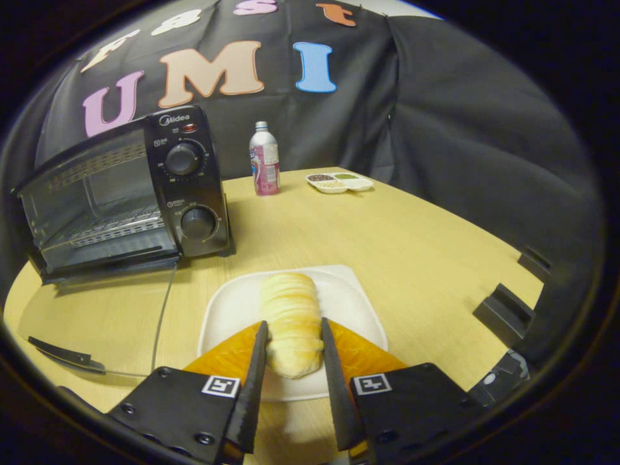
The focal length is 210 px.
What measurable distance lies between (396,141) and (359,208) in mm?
634

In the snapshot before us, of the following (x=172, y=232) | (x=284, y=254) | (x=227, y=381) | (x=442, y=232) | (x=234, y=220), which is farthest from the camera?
(x=234, y=220)

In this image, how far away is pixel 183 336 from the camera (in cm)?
14.1

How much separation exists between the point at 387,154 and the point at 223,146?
0.664m

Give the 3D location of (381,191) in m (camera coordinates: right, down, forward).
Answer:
(0.169, -0.112, 0.473)

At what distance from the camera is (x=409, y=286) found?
202 millimetres

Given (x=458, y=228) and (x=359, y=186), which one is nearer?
(x=458, y=228)

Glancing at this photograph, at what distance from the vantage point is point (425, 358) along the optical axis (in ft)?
0.401

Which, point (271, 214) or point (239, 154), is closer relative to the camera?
point (271, 214)

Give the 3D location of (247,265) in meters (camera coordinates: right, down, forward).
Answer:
(-0.074, 0.044, 0.237)

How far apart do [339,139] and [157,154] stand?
2.290 feet

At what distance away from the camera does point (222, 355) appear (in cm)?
8.6

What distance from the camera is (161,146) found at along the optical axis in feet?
0.491

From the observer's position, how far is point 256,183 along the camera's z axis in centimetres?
46.8

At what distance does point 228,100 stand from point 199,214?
1.918 feet

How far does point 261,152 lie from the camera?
426 millimetres

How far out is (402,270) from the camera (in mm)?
227

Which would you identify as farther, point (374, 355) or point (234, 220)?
point (234, 220)

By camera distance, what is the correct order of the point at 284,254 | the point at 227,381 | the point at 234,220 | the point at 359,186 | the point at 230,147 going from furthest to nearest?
the point at 230,147
the point at 359,186
the point at 234,220
the point at 284,254
the point at 227,381

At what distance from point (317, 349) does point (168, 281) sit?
197mm

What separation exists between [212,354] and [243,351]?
0.058 feet

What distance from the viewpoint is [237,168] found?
2.162ft

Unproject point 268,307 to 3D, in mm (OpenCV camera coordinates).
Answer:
(-31, 65, 150)
